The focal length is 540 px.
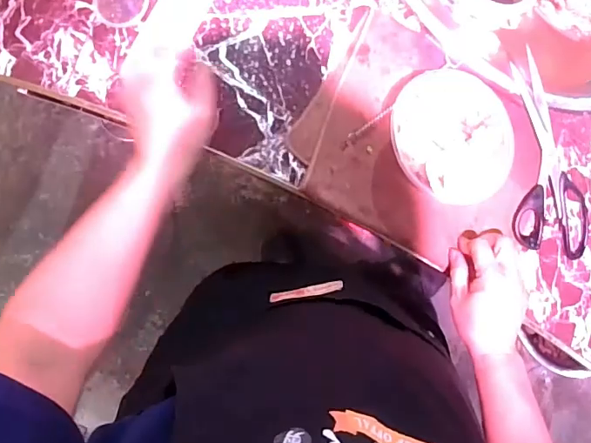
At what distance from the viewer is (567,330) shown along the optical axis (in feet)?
2.039

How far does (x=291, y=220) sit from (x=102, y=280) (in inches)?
40.40

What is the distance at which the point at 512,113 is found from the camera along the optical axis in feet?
1.953

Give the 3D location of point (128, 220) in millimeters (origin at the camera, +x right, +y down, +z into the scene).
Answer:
(-143, -2, 445)

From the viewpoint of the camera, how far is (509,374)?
49.7 centimetres

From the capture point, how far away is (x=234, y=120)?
590mm

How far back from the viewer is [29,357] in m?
0.343

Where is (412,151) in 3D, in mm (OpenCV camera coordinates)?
(125, -76, 552)

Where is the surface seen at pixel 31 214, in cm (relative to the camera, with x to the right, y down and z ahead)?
(-74.5, -4.0, 139.6)

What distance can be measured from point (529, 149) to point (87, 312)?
1.718ft

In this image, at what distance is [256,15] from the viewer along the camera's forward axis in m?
0.589

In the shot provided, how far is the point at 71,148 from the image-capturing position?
4.473 ft

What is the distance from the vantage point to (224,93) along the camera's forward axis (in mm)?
589

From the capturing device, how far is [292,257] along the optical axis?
1387mm
